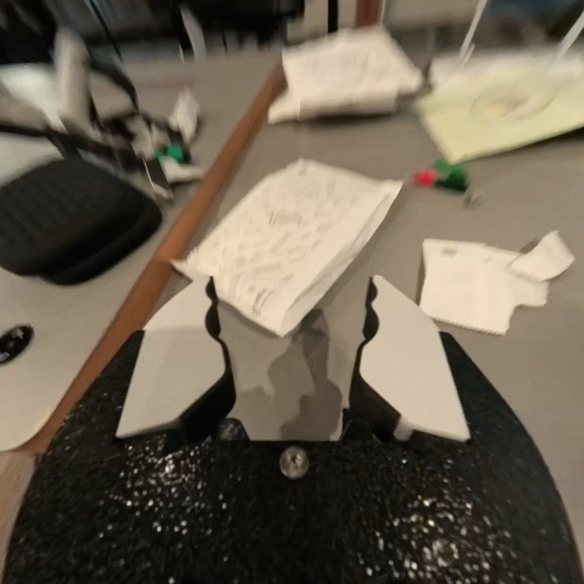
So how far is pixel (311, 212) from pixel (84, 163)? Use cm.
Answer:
It comes to 24.4 centimetres.
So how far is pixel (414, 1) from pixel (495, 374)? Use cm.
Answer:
It comes to 406.0 centimetres.
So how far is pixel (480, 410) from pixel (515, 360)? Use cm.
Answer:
It comes to 16.0 centimetres.
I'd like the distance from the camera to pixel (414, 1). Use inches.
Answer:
100.7 inches, roughly.
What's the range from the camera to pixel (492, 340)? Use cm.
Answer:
It's roughly 18.5 centimetres from the lens.
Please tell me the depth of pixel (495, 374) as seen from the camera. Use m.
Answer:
Around 0.173 metres.
